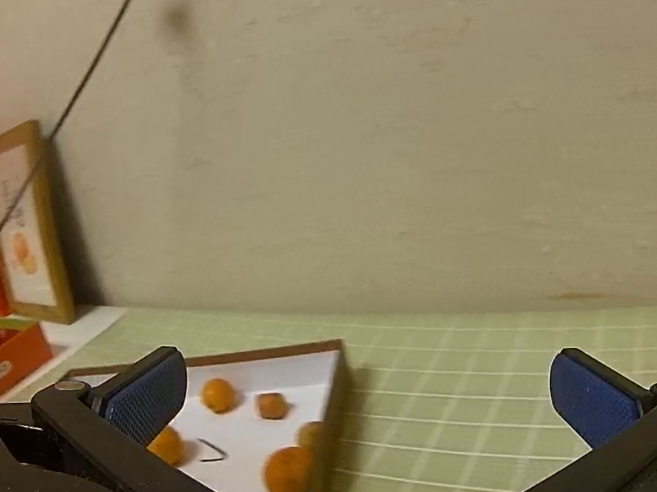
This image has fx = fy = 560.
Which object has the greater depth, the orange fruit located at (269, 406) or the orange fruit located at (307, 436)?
the orange fruit located at (269, 406)
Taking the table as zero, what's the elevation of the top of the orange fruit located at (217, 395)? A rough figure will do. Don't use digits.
three centimetres
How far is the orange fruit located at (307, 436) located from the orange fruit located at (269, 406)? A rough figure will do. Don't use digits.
seven centimetres
